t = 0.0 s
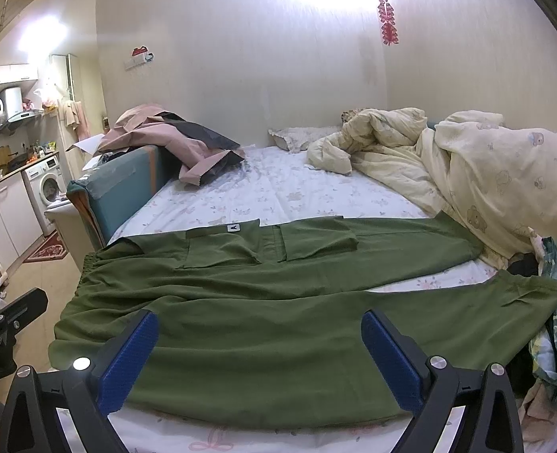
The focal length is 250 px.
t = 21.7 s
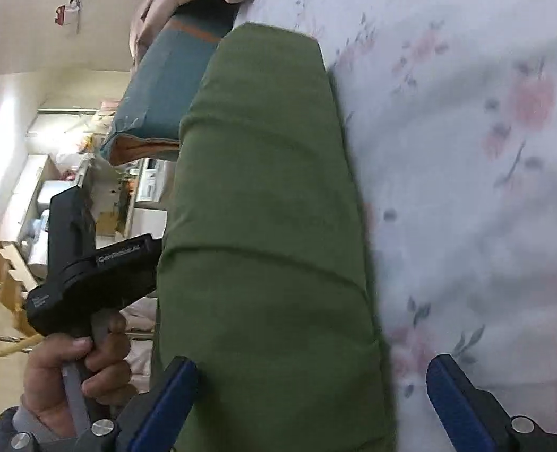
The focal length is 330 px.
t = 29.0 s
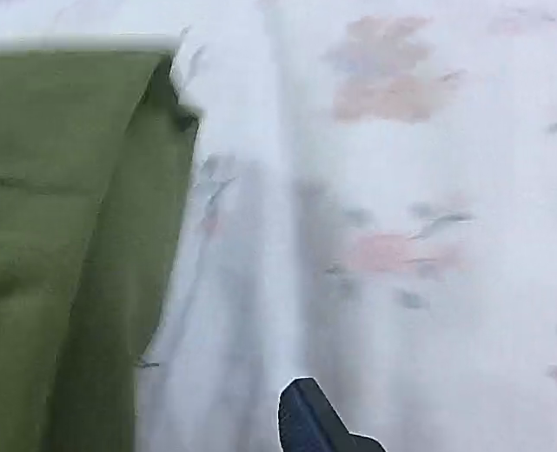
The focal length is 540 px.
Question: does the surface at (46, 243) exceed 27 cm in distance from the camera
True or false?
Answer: False

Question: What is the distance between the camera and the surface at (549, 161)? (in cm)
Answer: 19.9 cm

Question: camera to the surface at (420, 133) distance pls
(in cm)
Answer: 21.1 cm

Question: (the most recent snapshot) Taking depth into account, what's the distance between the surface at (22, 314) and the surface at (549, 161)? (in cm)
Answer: 19.9 cm

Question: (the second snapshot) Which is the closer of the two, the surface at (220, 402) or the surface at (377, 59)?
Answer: The surface at (220, 402)

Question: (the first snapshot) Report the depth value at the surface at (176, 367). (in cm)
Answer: 26.8 cm

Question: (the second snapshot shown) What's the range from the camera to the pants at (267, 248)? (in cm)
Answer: 13.9 cm

